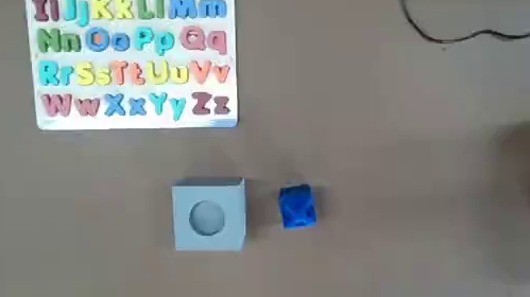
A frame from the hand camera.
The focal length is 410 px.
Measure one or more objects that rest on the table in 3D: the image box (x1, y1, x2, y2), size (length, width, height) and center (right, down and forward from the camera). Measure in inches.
1. blue cube: [278, 185, 317, 229], [1.9, 1.8, 3.4], [1.8, 3.1, 22.9] in

